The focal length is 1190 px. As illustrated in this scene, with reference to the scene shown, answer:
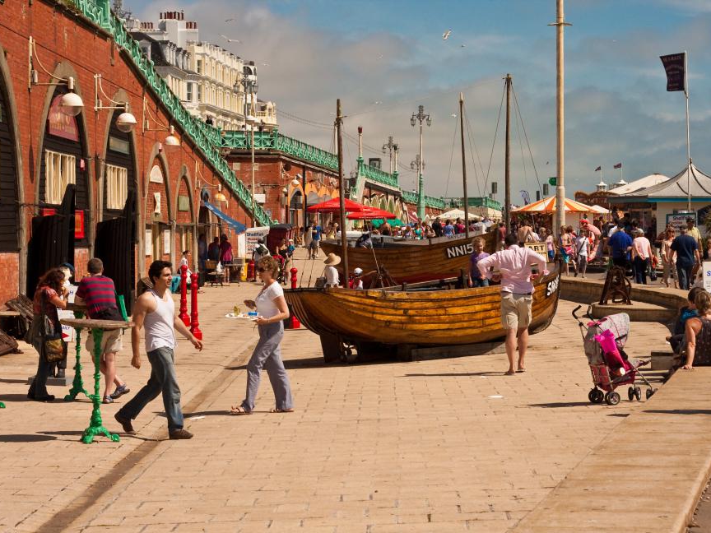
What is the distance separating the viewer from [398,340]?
61.3 ft

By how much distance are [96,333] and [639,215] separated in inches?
1666

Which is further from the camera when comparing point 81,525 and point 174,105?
point 174,105

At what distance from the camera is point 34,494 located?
8596 millimetres

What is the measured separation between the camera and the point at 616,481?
25.1ft

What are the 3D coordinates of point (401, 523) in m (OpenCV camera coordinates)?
(0.29, 1.59, 7.33)

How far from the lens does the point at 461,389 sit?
14.8 metres

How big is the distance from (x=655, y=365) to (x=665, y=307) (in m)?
9.72

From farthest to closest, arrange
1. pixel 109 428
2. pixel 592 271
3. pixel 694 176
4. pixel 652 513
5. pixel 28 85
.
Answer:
pixel 694 176 > pixel 592 271 > pixel 28 85 > pixel 109 428 > pixel 652 513

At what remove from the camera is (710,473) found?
27.0 ft

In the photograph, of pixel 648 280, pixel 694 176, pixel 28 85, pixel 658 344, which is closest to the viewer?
pixel 658 344

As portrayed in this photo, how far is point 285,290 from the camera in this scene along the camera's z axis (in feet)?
60.0

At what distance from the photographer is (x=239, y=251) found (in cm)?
4765

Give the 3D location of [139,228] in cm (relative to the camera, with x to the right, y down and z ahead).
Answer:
(-627, -111, 3461)

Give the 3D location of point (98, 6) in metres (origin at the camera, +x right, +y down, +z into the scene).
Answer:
(-6.61, -6.69, 30.65)

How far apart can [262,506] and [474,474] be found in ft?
5.76

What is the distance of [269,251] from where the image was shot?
4344 centimetres

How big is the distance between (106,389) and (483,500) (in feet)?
22.8

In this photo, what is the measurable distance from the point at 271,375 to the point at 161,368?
2.20 metres

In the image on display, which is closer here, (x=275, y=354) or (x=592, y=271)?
(x=275, y=354)

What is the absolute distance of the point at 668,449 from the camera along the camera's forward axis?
870cm

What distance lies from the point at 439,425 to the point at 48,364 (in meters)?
4.75

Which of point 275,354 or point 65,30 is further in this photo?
point 65,30
